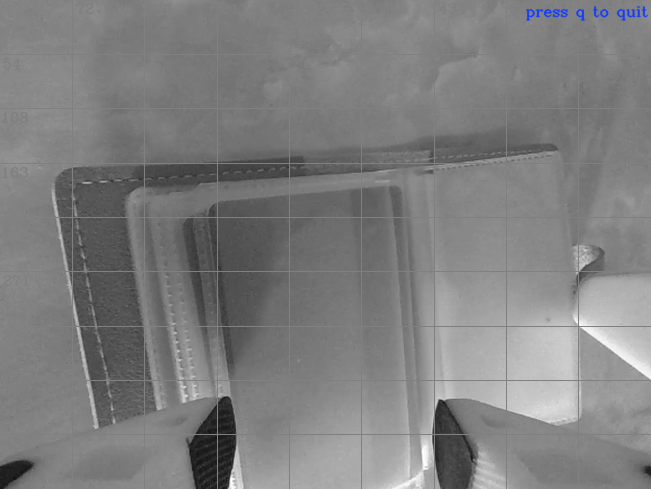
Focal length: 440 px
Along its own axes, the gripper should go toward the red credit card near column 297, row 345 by nine millimetres to the left and one millimetre up.
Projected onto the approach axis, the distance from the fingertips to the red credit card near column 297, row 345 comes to fourteen millimetres.
